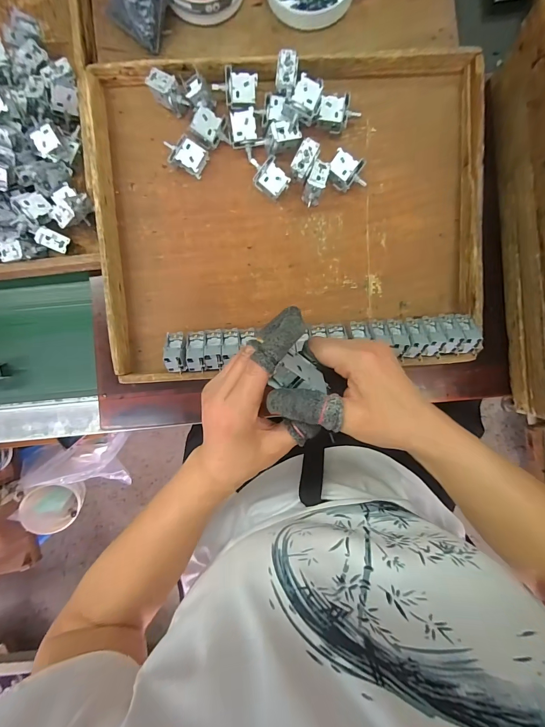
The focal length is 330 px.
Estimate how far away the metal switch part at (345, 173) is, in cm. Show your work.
Edges: (341, 148), (341, 192)
Actual size ≈ 5.9 cm
Apparent size = 192 - 148 = 44 px
Depth = focal length * actual size / apparent size = 330 * 5.9 / 44 = 44.3 cm
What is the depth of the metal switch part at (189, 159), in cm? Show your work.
Edges: (164, 142), (206, 166)
Actual size ≈ 6.4 cm
Apparent size = sqrt((206 - 164)^2 + (166 - 142)^2) = 48 px
Depth = focal length * actual size / apparent size = 330 * 6.4 / 48 = 44.0 cm
